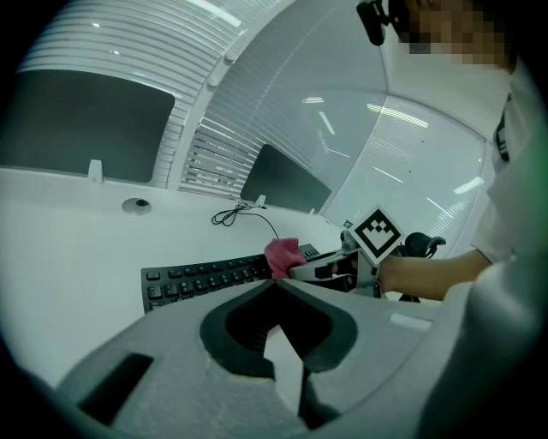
[INFO] sensor-to-cloth at (282, 255) distance (centimetres): 24
[INFO] point (294, 216) depth (centimetres): 73
[INFO] front-most of the keyboard at (201, 277), point (372, 116): keyboard at (201, 277)
[INFO] camera range to point (215, 205) (centimetres): 40
[INFO] distance from the cloth at (282, 255) to the keyboard at (201, 277) (centimetres): 14
